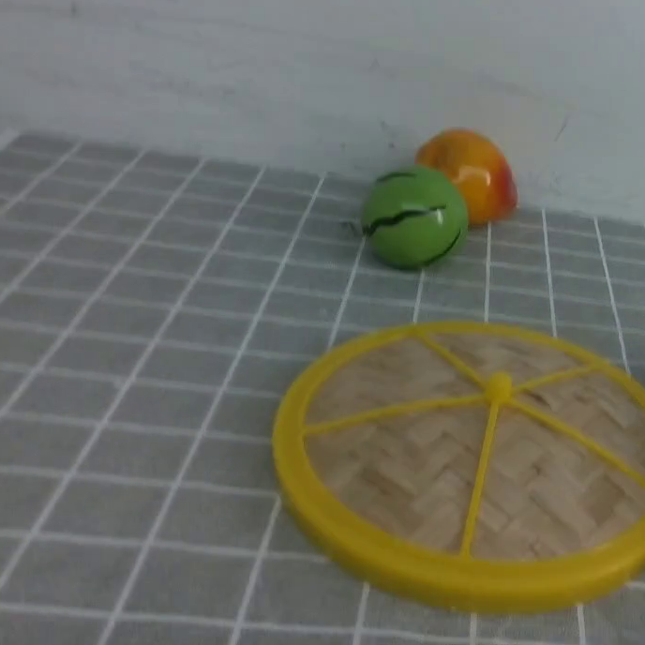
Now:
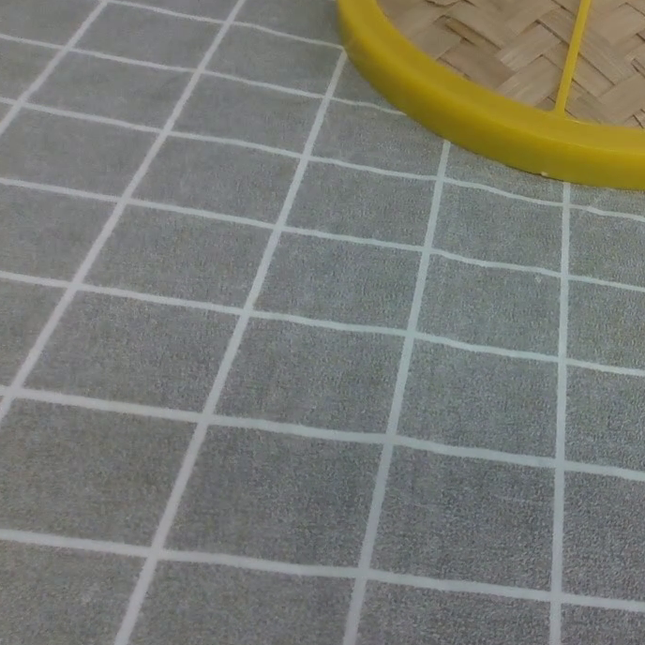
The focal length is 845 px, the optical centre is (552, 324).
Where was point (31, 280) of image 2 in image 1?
out of view
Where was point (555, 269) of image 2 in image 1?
out of view
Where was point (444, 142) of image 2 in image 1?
[364, 585]
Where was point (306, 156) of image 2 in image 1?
[239, 623]
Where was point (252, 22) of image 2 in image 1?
[197, 479]
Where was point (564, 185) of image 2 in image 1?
[471, 616]
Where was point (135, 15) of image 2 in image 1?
[94, 488]
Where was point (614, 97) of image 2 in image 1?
[513, 530]
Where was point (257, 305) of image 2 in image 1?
out of view
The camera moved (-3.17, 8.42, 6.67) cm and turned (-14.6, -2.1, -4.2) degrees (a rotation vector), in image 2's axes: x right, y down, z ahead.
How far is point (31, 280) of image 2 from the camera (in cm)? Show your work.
Match in image 1: out of view, so can't triangulate
Depth ≈ 24.9 cm
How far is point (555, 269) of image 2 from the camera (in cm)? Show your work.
Match in image 1: out of view, so can't triangulate
Depth ≈ 30.1 cm
